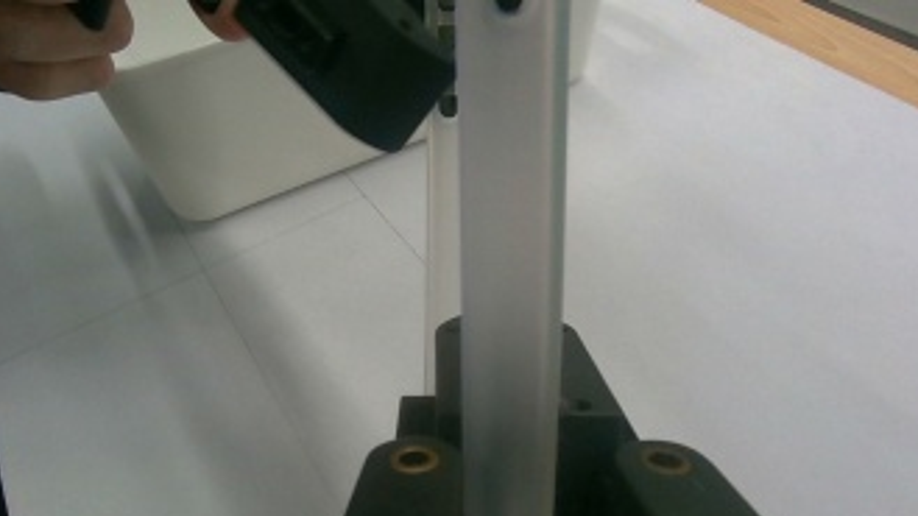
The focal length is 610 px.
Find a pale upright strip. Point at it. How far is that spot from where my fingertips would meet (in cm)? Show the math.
Where the fingertips would meet: at (493, 369), depth: about 11.2 cm
Pale upright strip: at (512, 280), depth: about 6.9 cm
Ahead = object depth - fingertip depth = 6.9 - 11.2 = -4.3 cm
Right of the fingertips: about -0.1 cm
Down from the fingertips: about -1.3 cm
Straight-line distance = sqrt(ahead^2 + right^2 + down^2) = sqrt((-4.3)^2 + (-0.1)^2 + (-1.3)^2) = 4.5 cm
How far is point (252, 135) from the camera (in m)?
0.288
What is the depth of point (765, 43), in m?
0.401
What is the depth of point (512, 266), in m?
0.068
